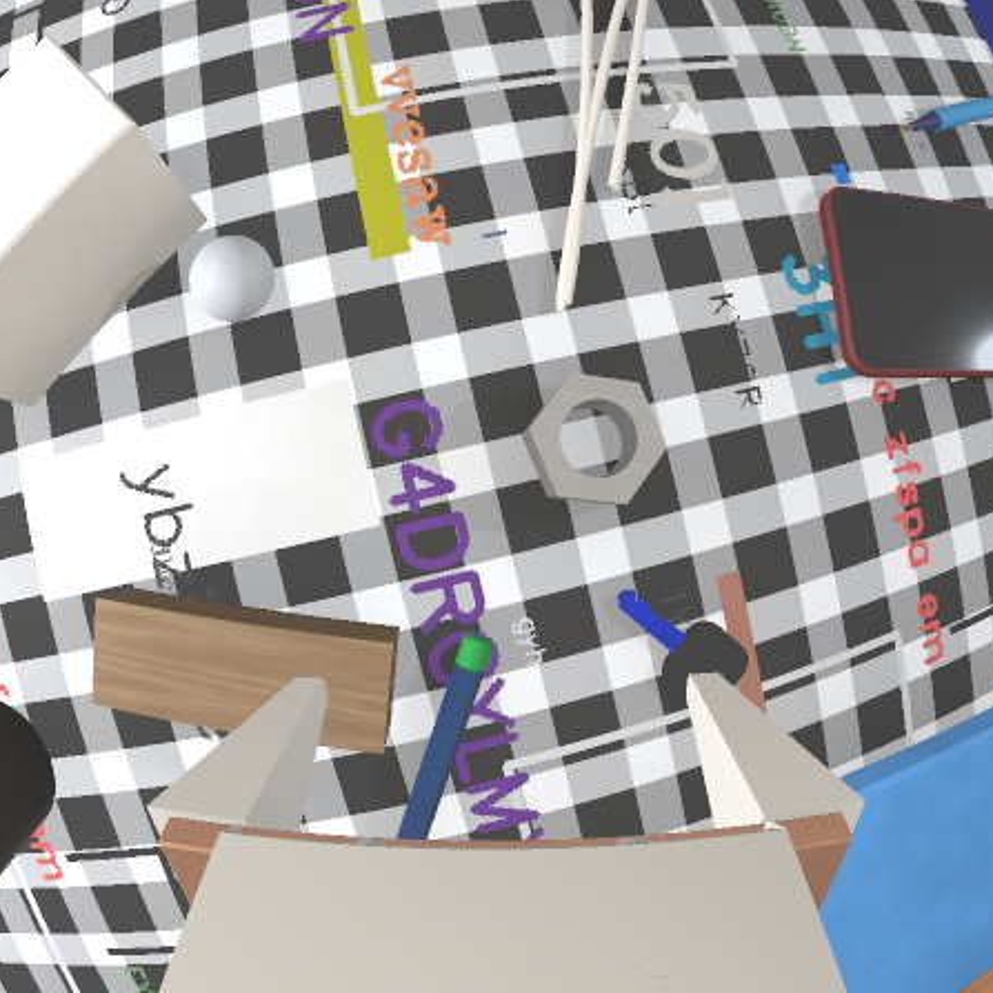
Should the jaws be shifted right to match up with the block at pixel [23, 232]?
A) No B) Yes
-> A) No
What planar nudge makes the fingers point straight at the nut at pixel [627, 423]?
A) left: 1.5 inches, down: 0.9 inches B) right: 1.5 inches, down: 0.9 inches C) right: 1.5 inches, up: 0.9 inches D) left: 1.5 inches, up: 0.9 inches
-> C) right: 1.5 inches, up: 0.9 inches
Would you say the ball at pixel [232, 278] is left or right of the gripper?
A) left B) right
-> A) left
